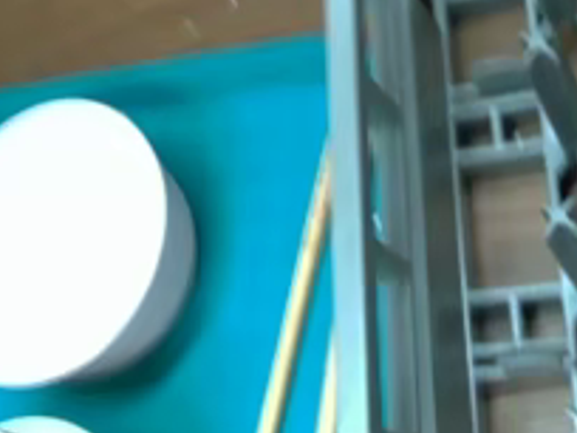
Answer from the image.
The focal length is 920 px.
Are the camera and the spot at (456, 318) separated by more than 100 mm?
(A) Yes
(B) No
(A) Yes
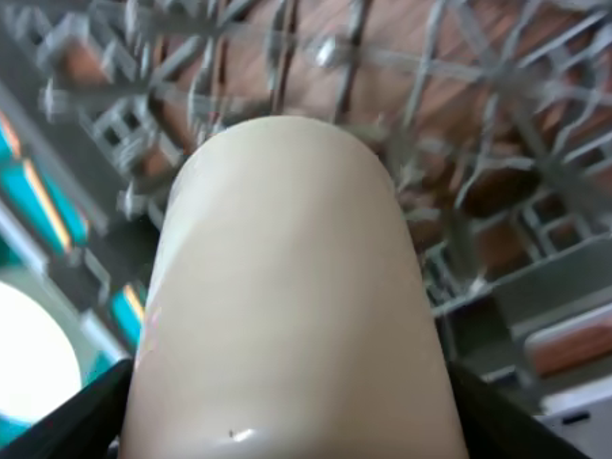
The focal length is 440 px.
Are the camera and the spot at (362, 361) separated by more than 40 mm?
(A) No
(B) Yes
(B) Yes
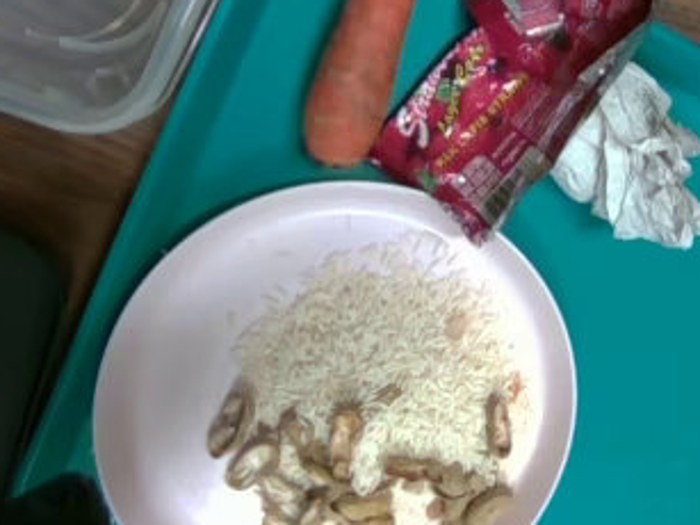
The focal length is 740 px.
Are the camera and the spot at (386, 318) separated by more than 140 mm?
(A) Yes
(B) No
(A) Yes
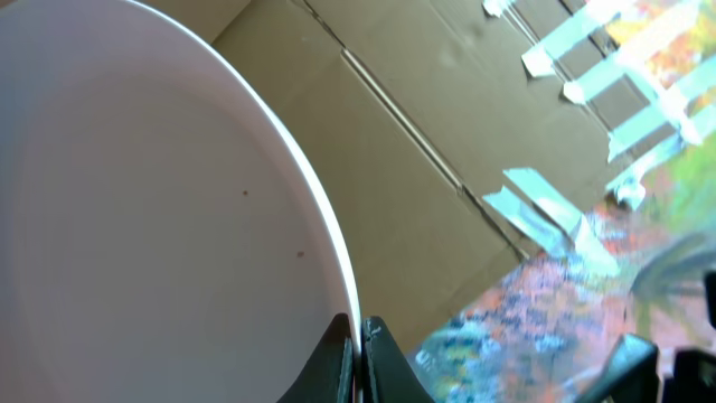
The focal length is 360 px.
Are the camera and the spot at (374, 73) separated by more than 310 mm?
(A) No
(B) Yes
(B) Yes
